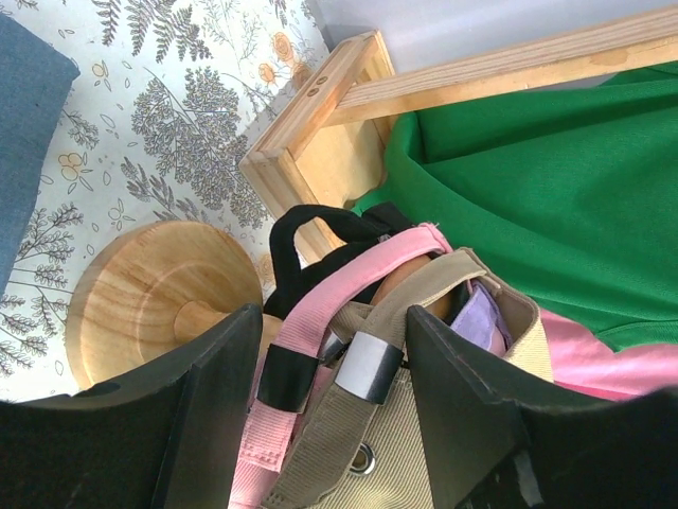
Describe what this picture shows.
A black gripper is at a pink strap and a tan strap by a round wooden base, with a wooden frame, green and pink fabric and a plant-patterned surface around them.
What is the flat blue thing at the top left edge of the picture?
A piece of blue fabric
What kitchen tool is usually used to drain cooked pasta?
A colander
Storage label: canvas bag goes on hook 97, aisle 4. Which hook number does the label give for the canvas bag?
Hook 97
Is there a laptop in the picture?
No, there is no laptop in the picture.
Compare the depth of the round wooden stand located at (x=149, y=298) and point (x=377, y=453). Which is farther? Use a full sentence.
Of the round wooden stand located at (x=149, y=298) and point (x=377, y=453), the more remote from the camera is the round wooden stand located at (x=149, y=298).
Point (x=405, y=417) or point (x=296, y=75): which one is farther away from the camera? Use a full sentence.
In this photo, of point (x=405, y=417) and point (x=296, y=75), the more distant one is point (x=296, y=75).
